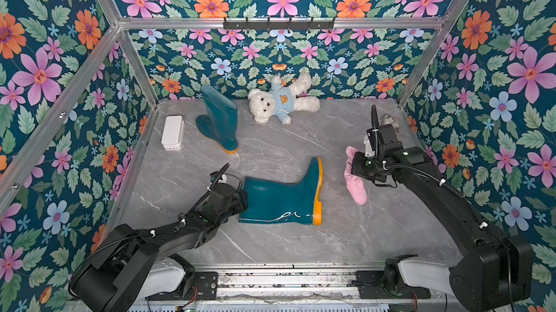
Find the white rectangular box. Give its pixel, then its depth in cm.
(172, 133), 104.9 cm
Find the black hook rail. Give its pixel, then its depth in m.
(247, 25), 0.936 m
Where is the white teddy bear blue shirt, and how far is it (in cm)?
(282, 99), 112.3 cm
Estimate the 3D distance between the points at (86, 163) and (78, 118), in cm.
14.9
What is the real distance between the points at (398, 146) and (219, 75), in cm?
78.4
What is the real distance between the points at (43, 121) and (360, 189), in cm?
88.2
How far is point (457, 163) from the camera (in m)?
0.929
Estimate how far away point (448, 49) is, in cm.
96.4
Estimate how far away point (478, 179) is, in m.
0.843
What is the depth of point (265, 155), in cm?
104.2
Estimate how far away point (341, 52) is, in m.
1.070
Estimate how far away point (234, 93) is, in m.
1.234
